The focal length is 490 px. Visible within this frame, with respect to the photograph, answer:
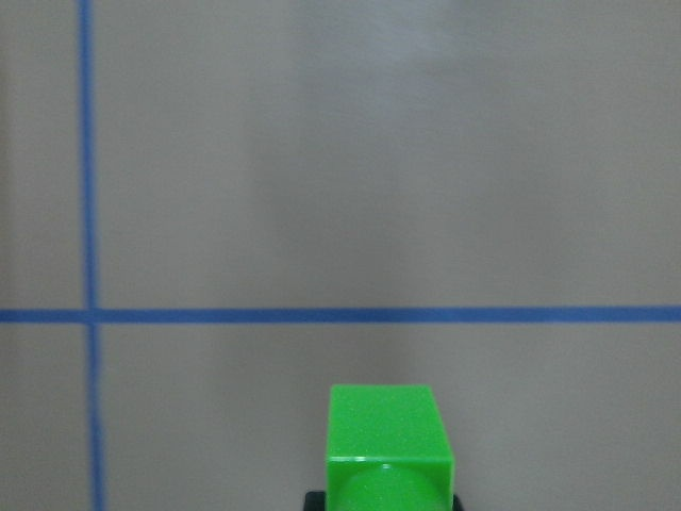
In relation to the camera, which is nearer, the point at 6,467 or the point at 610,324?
the point at 610,324

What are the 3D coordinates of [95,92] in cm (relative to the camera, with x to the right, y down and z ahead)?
(-17.2, -11.3, 34.3)

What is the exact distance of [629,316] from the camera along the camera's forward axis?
30.0 centimetres

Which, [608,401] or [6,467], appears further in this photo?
[6,467]

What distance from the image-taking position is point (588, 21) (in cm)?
30.5

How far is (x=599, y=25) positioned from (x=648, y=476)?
27.9 cm

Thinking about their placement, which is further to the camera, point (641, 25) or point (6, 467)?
point (6, 467)

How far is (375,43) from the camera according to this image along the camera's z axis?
320mm

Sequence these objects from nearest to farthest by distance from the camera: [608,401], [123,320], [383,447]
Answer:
[383,447] → [608,401] → [123,320]

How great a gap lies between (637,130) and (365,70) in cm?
17.3

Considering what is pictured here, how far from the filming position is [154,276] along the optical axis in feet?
1.099

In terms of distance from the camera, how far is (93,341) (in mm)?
339

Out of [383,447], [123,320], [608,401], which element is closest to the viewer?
[383,447]

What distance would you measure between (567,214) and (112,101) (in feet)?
1.024

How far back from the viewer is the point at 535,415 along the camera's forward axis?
306 millimetres

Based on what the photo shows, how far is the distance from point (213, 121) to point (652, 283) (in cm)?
29.8

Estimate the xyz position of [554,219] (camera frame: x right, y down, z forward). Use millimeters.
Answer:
(132, -21, 306)

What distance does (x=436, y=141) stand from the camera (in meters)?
0.315

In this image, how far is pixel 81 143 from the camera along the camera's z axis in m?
0.343

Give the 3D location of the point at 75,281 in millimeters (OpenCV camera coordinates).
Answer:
(-185, 19, 342)

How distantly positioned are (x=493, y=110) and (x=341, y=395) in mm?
229

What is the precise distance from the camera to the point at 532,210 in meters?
0.307

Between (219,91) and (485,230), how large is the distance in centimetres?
19.9
